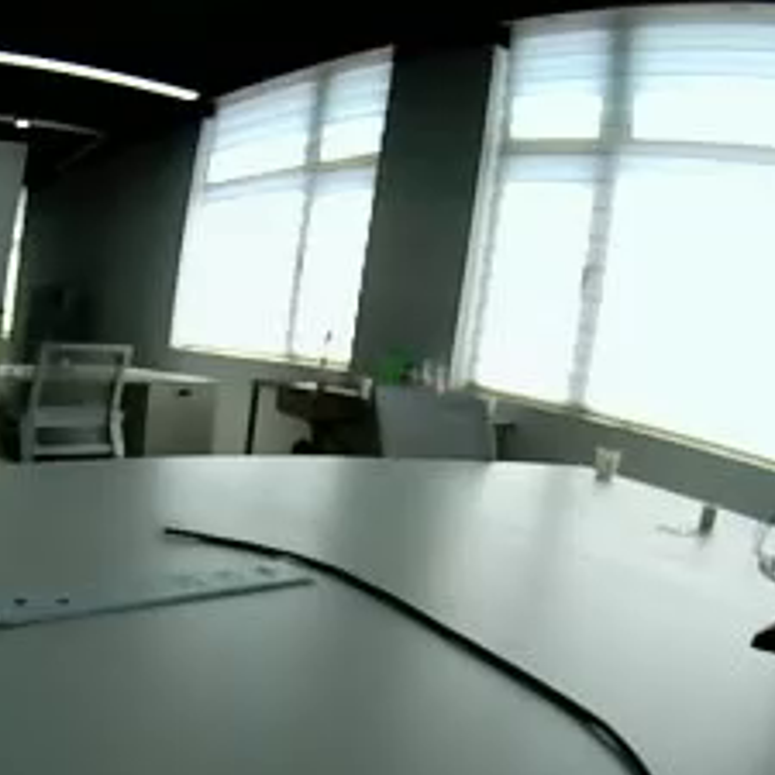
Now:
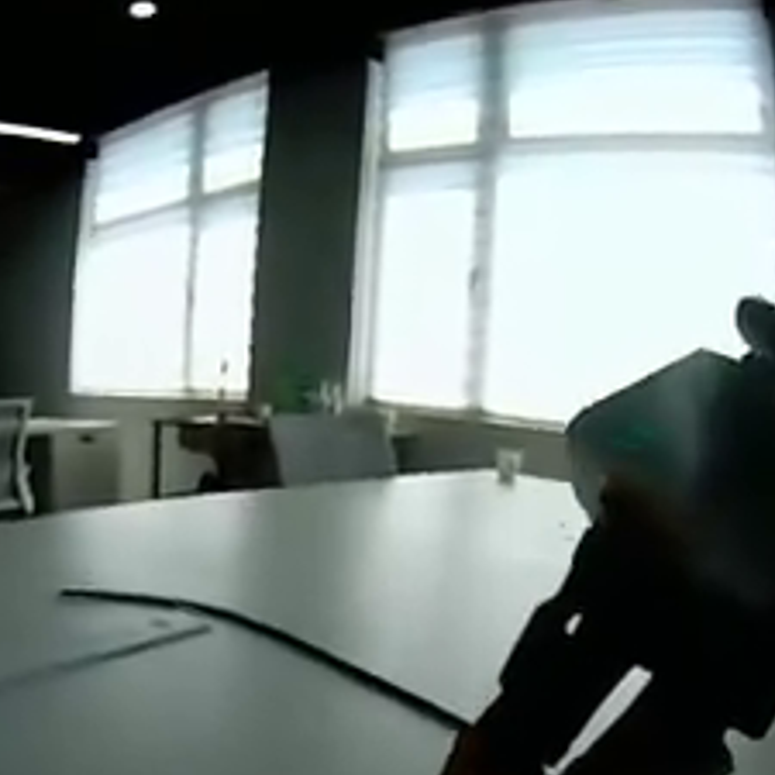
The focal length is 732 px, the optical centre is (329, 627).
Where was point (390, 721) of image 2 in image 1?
[485, 686]
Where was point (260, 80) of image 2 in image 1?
[384, 55]
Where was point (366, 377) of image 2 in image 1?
[470, 361]
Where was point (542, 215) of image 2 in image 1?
[660, 218]
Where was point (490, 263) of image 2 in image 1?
[604, 260]
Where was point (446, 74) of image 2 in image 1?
[571, 67]
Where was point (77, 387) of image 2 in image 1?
[178, 341]
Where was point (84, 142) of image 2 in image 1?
[202, 101]
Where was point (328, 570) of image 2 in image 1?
[426, 539]
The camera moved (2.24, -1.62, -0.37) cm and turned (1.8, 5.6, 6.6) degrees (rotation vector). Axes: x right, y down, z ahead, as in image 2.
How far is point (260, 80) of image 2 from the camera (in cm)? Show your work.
Match in image 1: (384, 55)
Lens distortion: too large to triangulate
Depth ≈ 336.3 cm
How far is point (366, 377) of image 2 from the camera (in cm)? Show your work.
Match in image 1: (470, 361)
Lens distortion: too large to triangulate
Depth ≈ 326.6 cm
